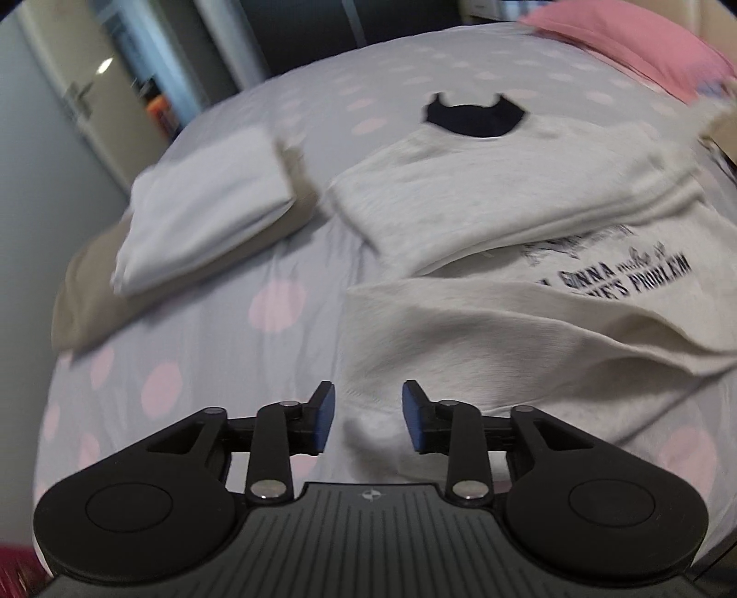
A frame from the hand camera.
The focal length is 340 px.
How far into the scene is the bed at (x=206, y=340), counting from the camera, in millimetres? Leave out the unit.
350

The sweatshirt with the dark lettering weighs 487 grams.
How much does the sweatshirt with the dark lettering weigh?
The sweatshirt weighs 487 grams.

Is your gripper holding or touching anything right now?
My gripper's jaws are open and don't appear to be holding anything.

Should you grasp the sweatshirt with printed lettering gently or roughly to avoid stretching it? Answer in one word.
Gently

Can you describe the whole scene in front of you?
I'm looking over a bed covered with a grey sheet that has pale pink spots. A light-coloured sweatshirt with dark lettering lies partly folded on it, with folded white and beige fabric to the left and a pink pillow at the far right. A door with a handle is visible in the background at the upper left.

